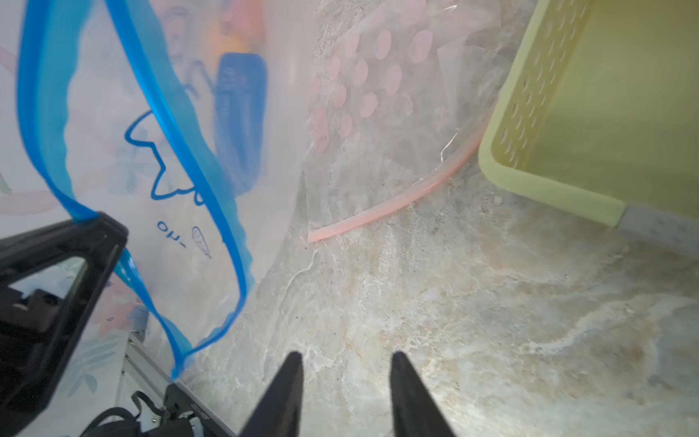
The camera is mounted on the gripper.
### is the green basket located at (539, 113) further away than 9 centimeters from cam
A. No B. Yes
B. Yes

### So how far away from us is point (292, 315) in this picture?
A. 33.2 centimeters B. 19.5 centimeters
A. 33.2 centimeters

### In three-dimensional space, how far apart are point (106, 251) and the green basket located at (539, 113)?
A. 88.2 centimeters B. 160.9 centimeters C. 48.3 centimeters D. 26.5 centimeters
D. 26.5 centimeters

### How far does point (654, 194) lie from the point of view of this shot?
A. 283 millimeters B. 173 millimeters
B. 173 millimeters

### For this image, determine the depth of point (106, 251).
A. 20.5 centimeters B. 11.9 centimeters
B. 11.9 centimeters

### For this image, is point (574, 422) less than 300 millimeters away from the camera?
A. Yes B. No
A. Yes

